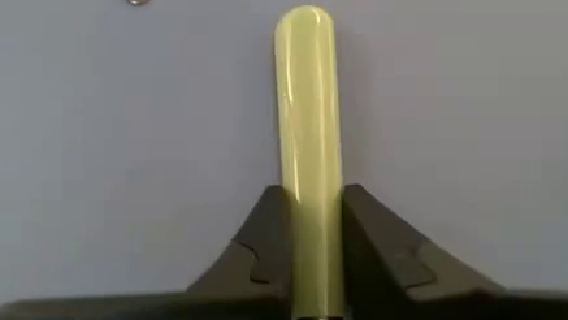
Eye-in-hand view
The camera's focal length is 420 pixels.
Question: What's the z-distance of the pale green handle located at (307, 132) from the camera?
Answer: Roughly 9.8cm from the viewpoint.

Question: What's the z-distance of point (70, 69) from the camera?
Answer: Roughly 11.7cm from the viewpoint.

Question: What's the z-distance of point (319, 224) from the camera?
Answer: Roughly 9.2cm from the viewpoint.

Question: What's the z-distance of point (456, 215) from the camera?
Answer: Roughly 9.8cm from the viewpoint.

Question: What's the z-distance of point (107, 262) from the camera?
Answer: Roughly 9.3cm from the viewpoint.

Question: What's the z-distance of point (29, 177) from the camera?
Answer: Roughly 10.2cm from the viewpoint.

